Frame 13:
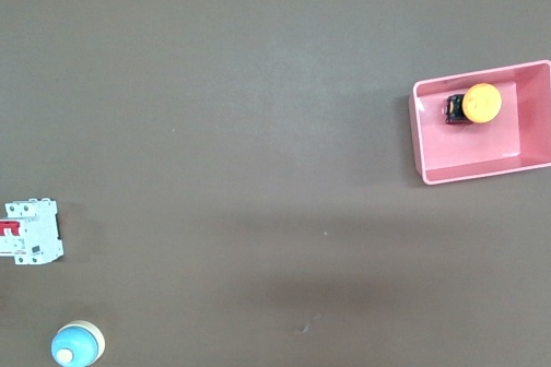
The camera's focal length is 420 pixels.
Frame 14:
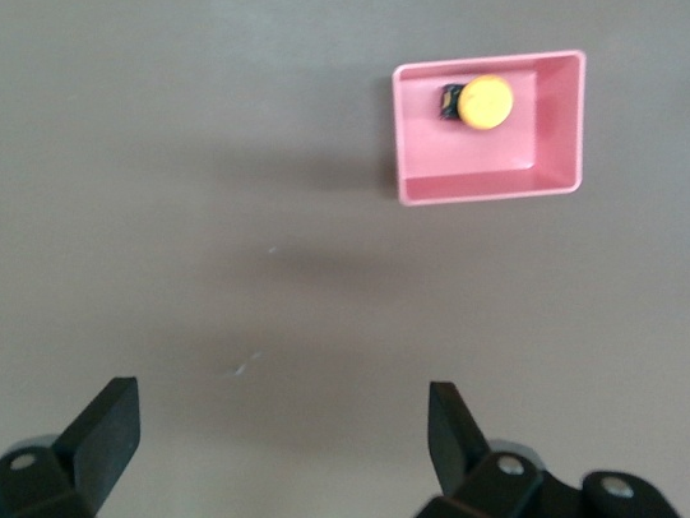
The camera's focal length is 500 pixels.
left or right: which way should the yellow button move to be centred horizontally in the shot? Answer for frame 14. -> left
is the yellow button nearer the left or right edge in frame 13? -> right
